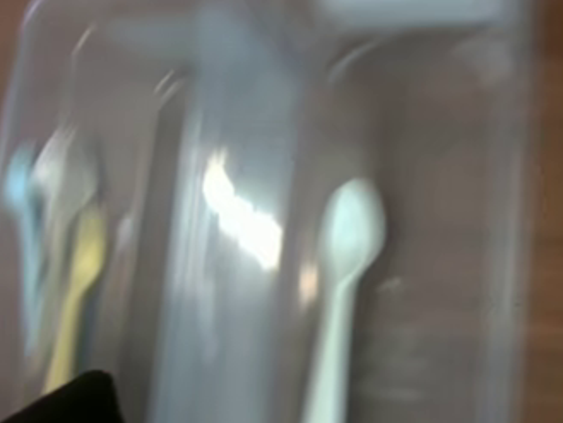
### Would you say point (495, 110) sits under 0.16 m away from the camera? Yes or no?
no

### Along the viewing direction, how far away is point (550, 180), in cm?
That's 27.6 cm.

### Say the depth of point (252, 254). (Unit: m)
Its depth is about 0.346 m.

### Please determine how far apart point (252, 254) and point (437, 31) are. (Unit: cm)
Roughly 17.2 cm in a straight line.

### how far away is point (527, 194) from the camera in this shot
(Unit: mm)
It's about 280 mm away.

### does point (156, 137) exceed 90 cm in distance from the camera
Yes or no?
no

